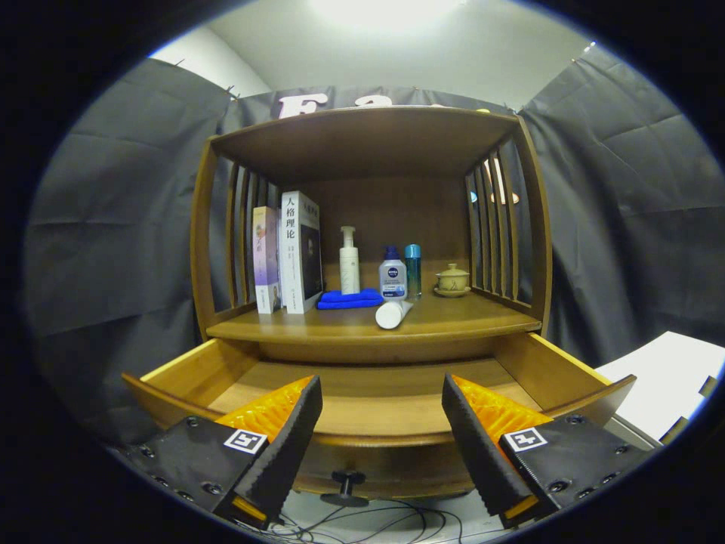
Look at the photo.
**Question:** Camera-to-spot at pixel column 217, row 294 range (cm)? Just the number.
**Answer:** 84.5

**Question:** Is it more than 74 centimetres from the camera to the spot at pixel column 211, row 187? Answer yes or no.
**Answer:** no

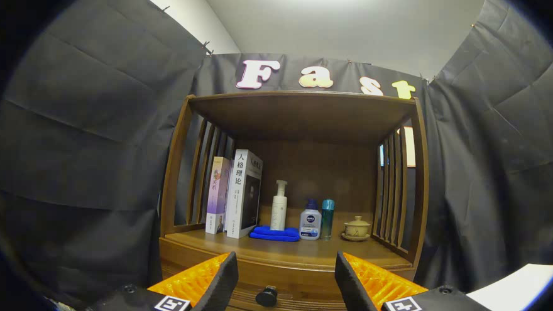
**Question:** Camera-to-spot at pixel column 186, row 75 range (cm)? Just the number.
**Answer:** 132.8

**Question:** Is it more than 30 centimetres from the camera to the spot at pixel column 268, row 112? Answer yes or no.
**Answer:** yes

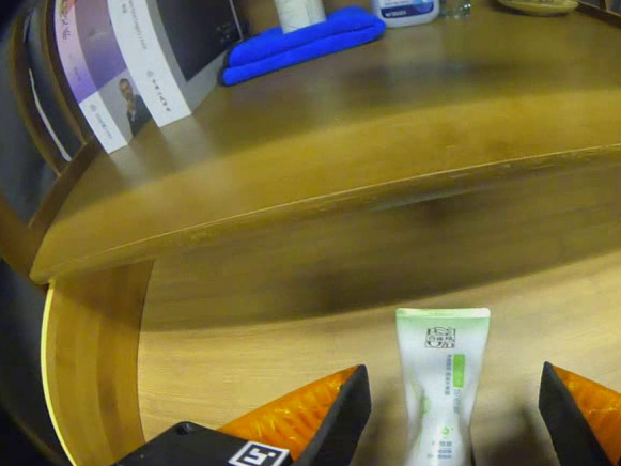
**Question:** Camera-to-spot at pixel column 393, row 8 range (cm)? Just the number.
**Answer:** 24.9

**Question:** Is it more than 50 centimetres from the camera to the spot at pixel column 354, row 44? Answer yes or no.
**Answer:** no

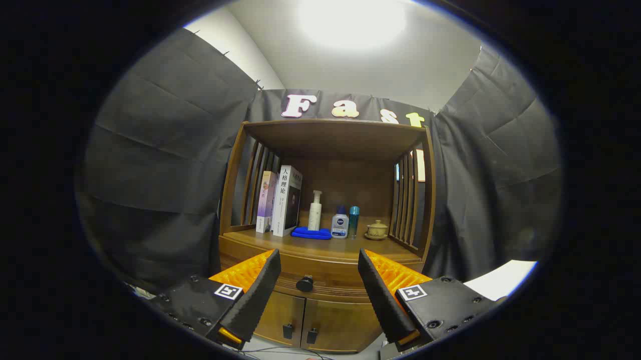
**Question:** Camera-to-spot at pixel column 374, row 275 range (cm)? Just the number.
**Answer:** 9.8

**Question:** Is it more than 14 centimetres from the camera to the spot at pixel column 425, row 250? Answer yes or no.
**Answer:** yes

